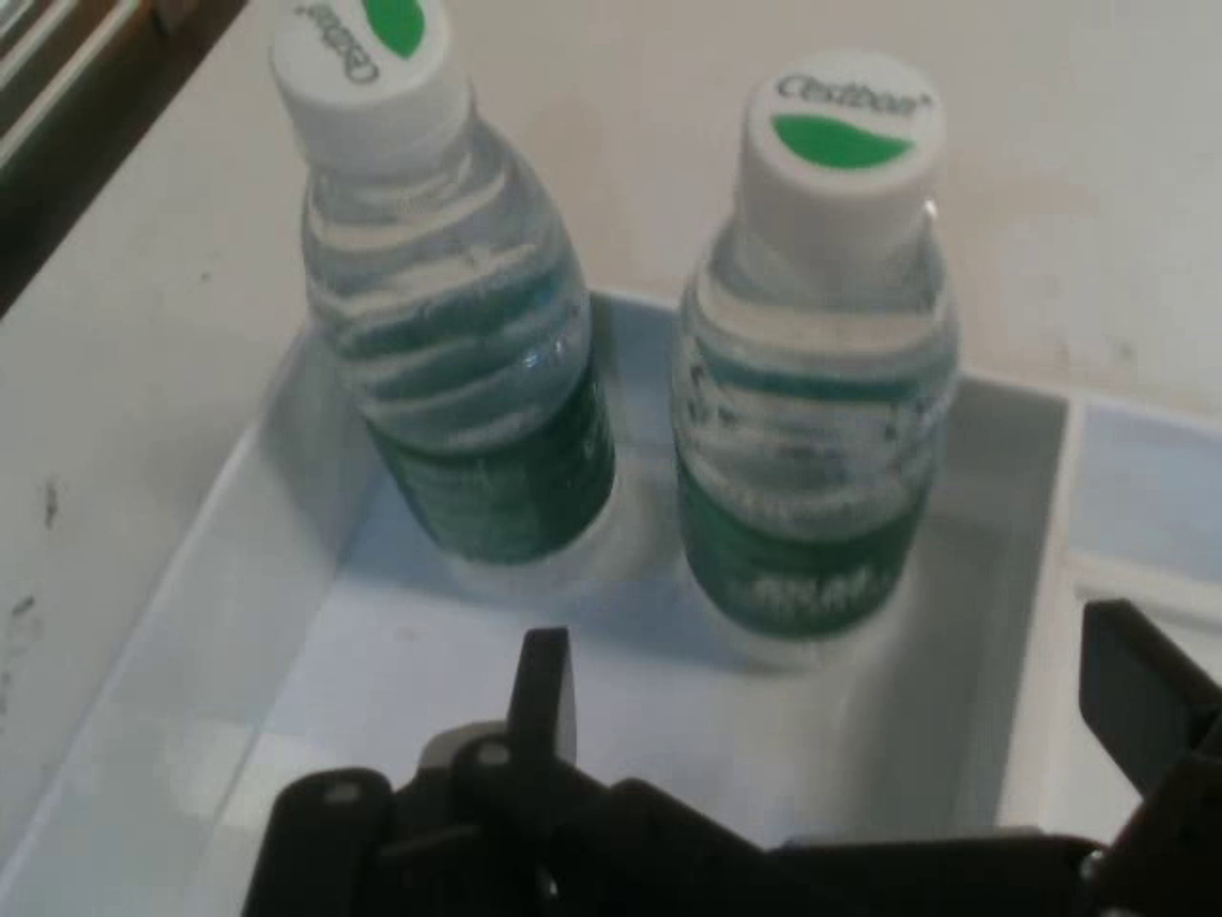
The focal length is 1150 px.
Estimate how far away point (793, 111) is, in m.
0.188
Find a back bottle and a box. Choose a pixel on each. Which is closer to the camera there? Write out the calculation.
Back bottle: at (461, 365), depth ≈ 24.4 cm
Box: at (289, 575), depth ≈ 32.5 cm
Depths: 24.4 < 32.5
Answer: back bottle
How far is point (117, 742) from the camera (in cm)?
26.5
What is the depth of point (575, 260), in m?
0.263
